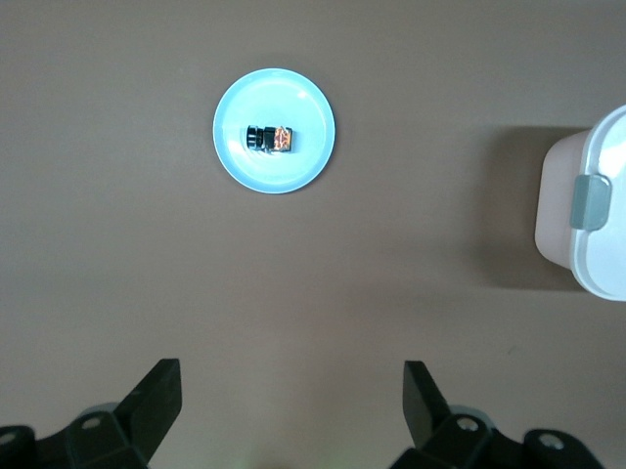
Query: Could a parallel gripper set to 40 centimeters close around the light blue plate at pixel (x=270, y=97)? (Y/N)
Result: Y
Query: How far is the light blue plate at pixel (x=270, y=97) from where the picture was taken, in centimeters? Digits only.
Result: 57.8
